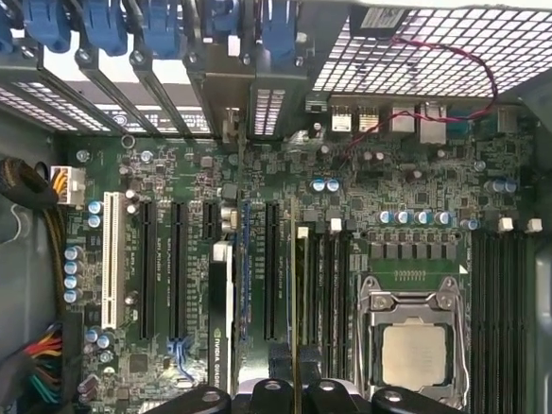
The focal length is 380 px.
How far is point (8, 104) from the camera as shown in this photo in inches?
7.00

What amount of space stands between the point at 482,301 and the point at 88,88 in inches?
10.71

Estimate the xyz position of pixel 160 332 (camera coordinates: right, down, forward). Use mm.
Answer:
(-76, 83, 243)

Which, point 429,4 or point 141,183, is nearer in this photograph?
point 429,4

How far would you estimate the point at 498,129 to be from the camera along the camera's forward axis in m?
0.241

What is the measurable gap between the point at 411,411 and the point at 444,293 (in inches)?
6.78

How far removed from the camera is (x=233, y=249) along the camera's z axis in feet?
0.616

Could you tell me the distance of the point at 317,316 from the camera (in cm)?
24.9

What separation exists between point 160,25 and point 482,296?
257 mm

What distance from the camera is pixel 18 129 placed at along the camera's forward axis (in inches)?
7.94

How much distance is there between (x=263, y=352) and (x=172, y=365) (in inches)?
2.38

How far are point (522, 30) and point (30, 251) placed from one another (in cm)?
26.7

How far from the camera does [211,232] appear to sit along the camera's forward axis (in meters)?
0.246

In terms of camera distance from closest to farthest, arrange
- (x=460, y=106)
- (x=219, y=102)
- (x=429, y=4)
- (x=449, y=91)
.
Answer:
(x=429, y=4) < (x=219, y=102) < (x=449, y=91) < (x=460, y=106)

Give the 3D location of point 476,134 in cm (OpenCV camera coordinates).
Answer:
(14.0, -5.0, 26.4)

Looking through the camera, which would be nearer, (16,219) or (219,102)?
(219,102)

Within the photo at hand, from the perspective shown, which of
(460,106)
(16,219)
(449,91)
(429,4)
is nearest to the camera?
(429,4)

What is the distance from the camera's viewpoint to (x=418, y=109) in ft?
0.769

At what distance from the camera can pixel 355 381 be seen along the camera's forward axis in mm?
249

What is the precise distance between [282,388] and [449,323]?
0.592ft

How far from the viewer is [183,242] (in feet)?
0.805

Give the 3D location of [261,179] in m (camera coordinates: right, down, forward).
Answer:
(-0.010, -0.019, 0.253)

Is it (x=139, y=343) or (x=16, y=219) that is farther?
(x=139, y=343)
